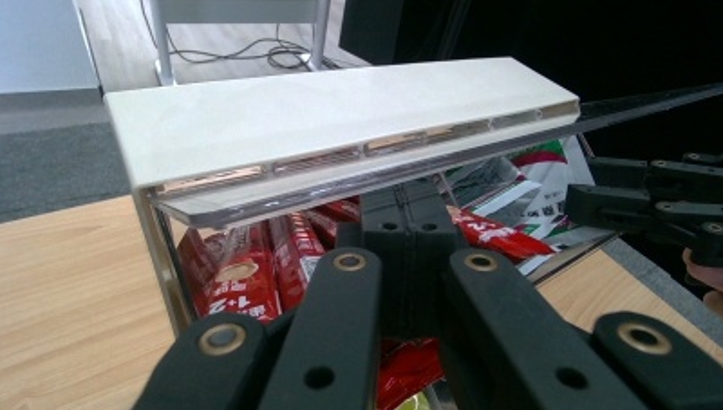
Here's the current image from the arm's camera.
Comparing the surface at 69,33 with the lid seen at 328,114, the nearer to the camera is the lid seen at 328,114.
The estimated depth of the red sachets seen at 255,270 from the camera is 0.15 m.
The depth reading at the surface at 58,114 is 1.45 m.
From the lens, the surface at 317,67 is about 2.06 m away.
